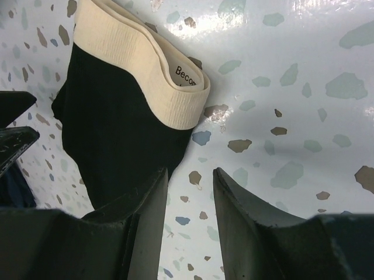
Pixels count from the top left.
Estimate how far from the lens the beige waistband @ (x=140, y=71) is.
17.5 centimeters

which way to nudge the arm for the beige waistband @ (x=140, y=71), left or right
left

